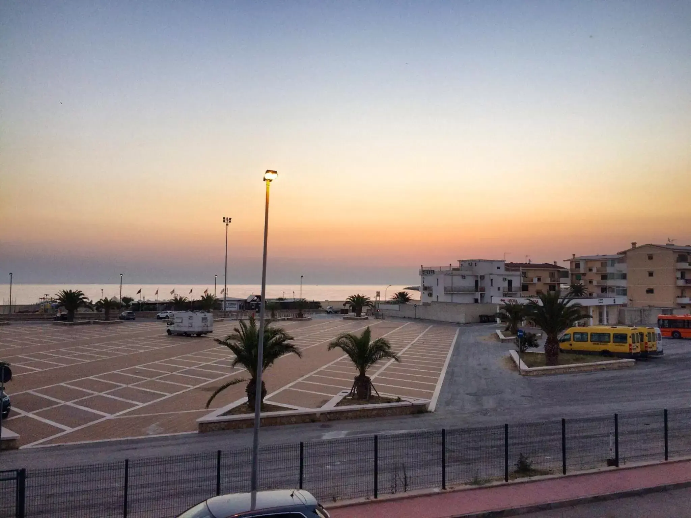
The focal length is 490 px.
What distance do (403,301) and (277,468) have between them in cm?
6788

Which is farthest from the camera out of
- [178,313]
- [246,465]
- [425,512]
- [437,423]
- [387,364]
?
[178,313]

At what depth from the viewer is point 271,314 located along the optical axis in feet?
213

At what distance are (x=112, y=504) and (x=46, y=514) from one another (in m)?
1.18

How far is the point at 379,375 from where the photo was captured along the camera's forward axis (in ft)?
87.5

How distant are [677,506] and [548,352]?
1859cm

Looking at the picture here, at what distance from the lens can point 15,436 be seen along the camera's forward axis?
15.0 metres

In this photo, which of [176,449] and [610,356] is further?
[610,356]

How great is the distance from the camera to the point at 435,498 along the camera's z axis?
10.5 m

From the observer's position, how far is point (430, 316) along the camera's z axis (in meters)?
65.8

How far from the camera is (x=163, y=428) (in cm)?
1705

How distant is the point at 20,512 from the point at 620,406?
65.3 ft

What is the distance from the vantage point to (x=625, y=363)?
28.3 m

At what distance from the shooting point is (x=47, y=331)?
50.6 metres

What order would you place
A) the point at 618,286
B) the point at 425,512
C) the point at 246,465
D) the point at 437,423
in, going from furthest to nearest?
the point at 618,286, the point at 437,423, the point at 246,465, the point at 425,512

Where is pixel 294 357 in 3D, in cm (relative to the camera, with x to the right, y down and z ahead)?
(-355, 693, 3412)

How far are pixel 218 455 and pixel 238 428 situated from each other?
7.50 metres

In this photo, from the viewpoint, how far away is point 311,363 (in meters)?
31.4

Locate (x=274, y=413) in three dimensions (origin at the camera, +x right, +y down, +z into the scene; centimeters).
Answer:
(-256, 555, 1750)

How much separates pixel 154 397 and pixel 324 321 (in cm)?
4489

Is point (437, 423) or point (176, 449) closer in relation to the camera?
point (176, 449)

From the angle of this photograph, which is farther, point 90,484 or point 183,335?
point 183,335

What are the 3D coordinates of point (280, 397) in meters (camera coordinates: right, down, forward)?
(-2.84, 6.10, 21.44)
